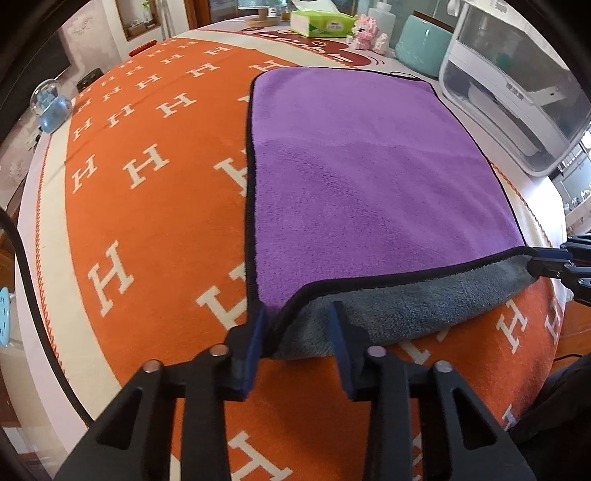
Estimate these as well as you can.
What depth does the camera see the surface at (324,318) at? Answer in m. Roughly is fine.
0.12 m
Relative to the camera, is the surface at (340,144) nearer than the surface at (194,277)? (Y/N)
N
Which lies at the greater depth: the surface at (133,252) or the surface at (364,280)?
the surface at (133,252)
